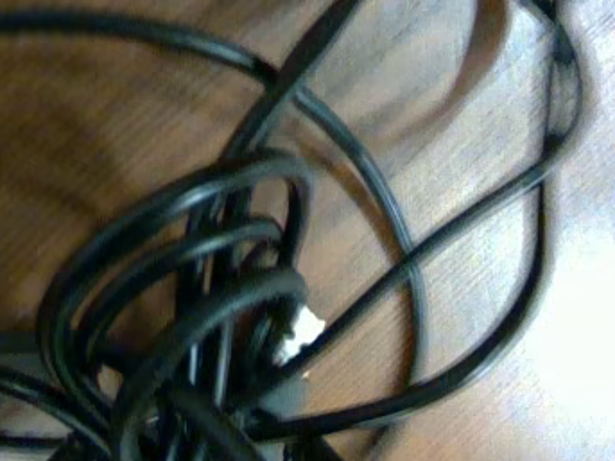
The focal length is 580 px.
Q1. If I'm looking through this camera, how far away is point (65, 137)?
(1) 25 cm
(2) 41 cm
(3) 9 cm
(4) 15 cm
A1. 3

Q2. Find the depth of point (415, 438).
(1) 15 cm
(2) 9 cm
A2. 1

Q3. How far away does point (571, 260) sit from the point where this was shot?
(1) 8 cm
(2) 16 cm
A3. 2

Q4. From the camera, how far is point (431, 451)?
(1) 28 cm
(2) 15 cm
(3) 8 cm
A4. 2

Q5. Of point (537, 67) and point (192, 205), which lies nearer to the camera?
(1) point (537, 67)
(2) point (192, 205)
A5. 2

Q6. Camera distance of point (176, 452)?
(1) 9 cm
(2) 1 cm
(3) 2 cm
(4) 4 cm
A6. 1

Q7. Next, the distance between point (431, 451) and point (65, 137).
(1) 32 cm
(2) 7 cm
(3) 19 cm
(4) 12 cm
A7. 4

